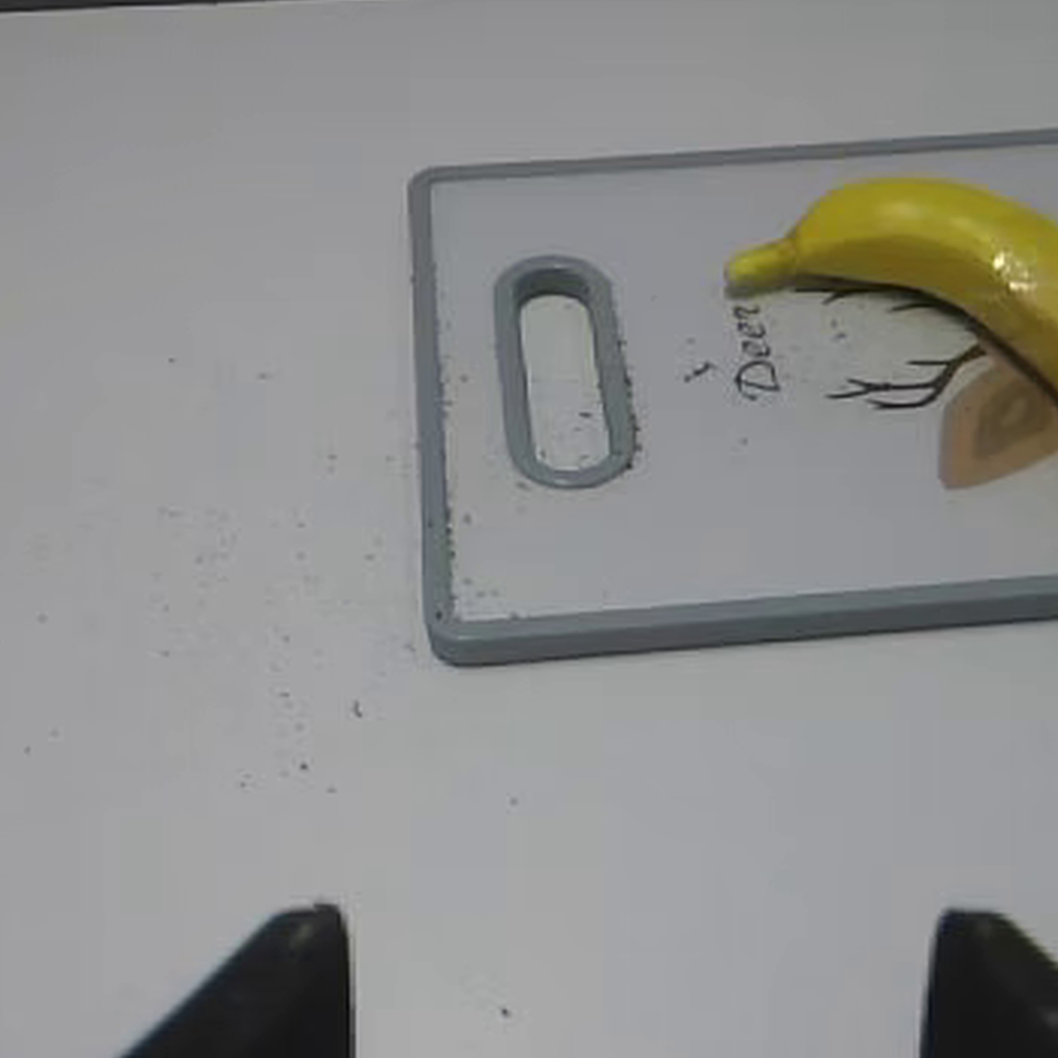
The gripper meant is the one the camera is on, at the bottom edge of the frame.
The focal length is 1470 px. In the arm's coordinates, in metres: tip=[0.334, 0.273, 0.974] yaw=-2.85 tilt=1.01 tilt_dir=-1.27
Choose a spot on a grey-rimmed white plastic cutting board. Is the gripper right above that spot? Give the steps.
Grey-rimmed white plastic cutting board: pixel (788, 498)
Going straight down, the gripper lands: below the picture
Offset right in the picture ≈ 0.047 m
Offset up in the picture ≈ 0.262 m
Picture right, in the arm's axes = (cos(yaw), sin(yaw)) = (cos(-2.85), sin(-2.85)) = (-0.958, -0.287)
Picture up, in the arm's axes = (-sin(yaw), cos(yaw)) = (0.287, -0.958)
Move = offset right * picture right + offset up * picture up = 0.047 * (-0.958, -0.287) + 0.262 * (0.287, -0.958) = (0.030, -0.264) m
Target = tip + move = (0.334, 0.273) + (0.030, -0.264) = (0.364, 0.009) m
Distance to move = sqrt(0.030^2 + (-0.264)^2) = 0.266 m
Lined up (within 0.02 m)? 0.266 >= 0.02, so no
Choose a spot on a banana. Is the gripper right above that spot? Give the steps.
Banana: pixel (1041, 293)
Going straight down, the gripper lands: below the picture
Offset right in the picture ≈ 0.127 m
Offset up in the picture ≈ 0.319 m
Picture right, in the arm's axes = (cos(yaw), sin(yaw)) = (cos(-2.85), sin(-2.85)) = (-0.958, -0.287)
Picture up, in the arm's axes = (-sin(yaw), cos(yaw)) = (0.287, -0.958)
Move = offset right * picture right + offset up * picture up = 0.127 * (-0.958, -0.287) + 0.319 * (0.287, -0.958) = (-0.030, -0.342) m
Target = tip + move = (0.334, 0.273) + (-0.030, -0.342) = (0.304, -0.069) m
Distance to move = sqrt((-0.030)^2 + (-0.342)^2) = 0.343 m
Lined up (within 0.02 m)? 0.343 >= 0.02, so no
